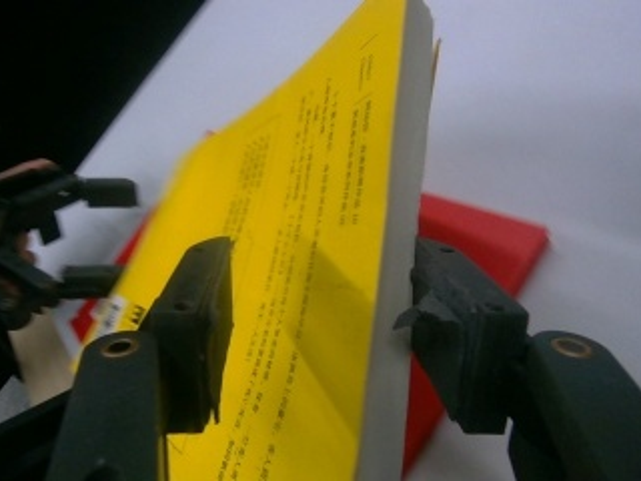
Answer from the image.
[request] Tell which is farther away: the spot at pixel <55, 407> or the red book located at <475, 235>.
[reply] red book located at <475, 235>
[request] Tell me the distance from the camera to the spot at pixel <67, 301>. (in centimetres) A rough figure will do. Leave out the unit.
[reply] 33
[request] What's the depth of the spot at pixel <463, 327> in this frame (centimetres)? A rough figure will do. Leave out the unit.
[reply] 8
